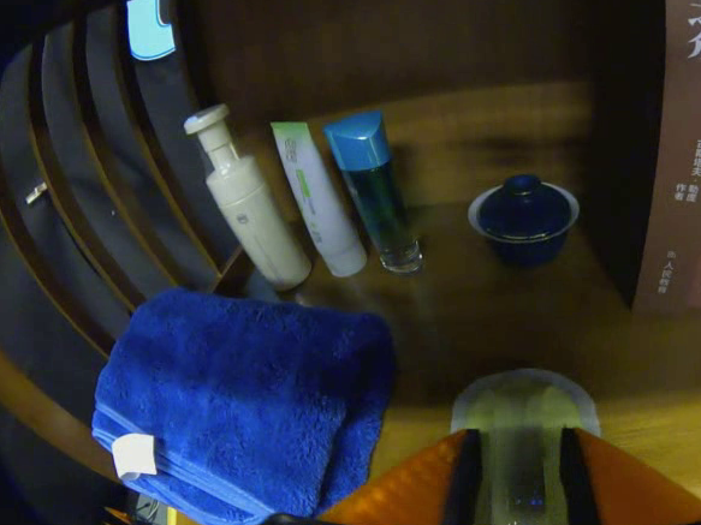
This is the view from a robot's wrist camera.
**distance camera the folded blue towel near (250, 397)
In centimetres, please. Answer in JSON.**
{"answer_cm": 18.4}

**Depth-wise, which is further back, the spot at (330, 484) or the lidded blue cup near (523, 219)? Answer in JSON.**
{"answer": "lidded blue cup near (523, 219)"}

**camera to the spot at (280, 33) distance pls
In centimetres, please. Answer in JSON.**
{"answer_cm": 28.6}

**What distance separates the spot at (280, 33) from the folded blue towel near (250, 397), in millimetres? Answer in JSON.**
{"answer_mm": 310}

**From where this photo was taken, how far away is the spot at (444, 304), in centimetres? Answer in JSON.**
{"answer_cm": 26.3}

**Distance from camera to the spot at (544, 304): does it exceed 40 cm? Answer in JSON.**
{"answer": false}

